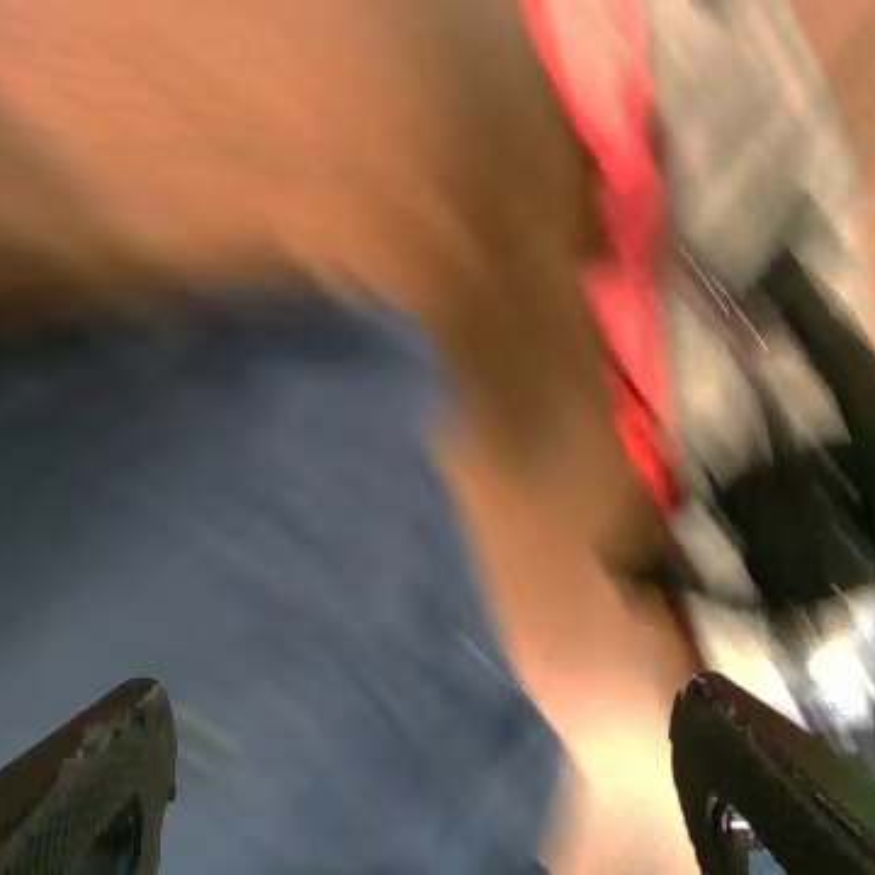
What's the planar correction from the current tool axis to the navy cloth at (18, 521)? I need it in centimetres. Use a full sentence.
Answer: The alignment correction needed for the navy cloth at (18, 521) in the end effector's frame is 11.6 cm to the left and 4.8 cm down.
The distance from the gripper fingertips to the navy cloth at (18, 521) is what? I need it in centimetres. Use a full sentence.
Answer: Measured at the fingertips, my distance to the navy cloth at (18, 521) is 17.4 cm.
